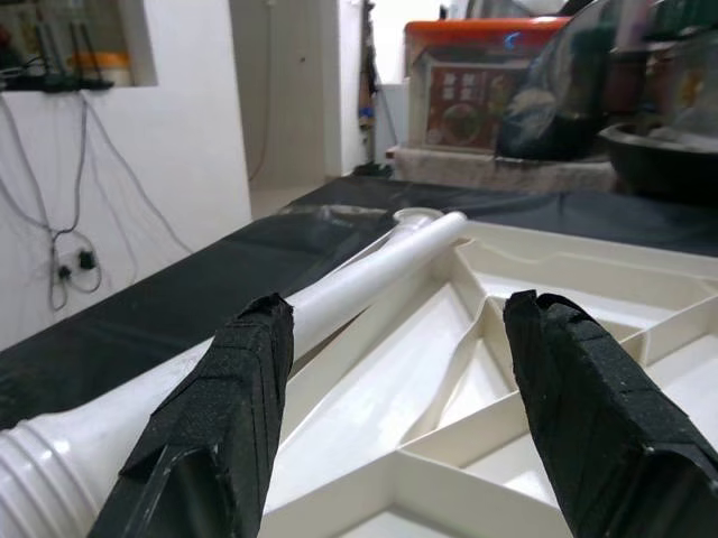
How far off is pixel (251, 421) from whoever took this picture, in centimeters? Answer: 7.4 cm
From the camera's point of view, is pixel (135, 425) more than 36 cm away? (Y/N) Answer: N
Which is the more faraway one, pixel (38, 395) or pixel (24, 495)? Answer: Pixel (38, 395)
